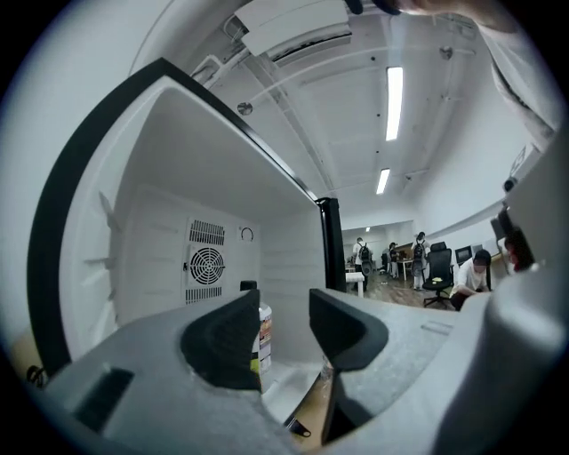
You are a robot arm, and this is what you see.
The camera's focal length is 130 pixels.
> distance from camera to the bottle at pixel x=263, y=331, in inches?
Relative to the camera, the bottle at pixel x=263, y=331 sits at a depth of 7.5 inches.
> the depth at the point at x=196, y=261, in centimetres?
Looking through the camera, the point at x=196, y=261 is about 25.0 centimetres away.
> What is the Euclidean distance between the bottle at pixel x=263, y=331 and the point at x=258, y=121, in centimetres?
The distance from the bottle at pixel x=263, y=331 to the point at x=258, y=121 is 303.5 centimetres.
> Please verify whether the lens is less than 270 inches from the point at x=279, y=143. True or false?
true
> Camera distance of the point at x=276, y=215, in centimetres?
Relative to the camera, the point at x=276, y=215 sits at a depth of 37.4 centimetres.
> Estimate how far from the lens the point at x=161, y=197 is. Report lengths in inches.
The distance from the camera to the point at x=161, y=197 is 7.8 inches.
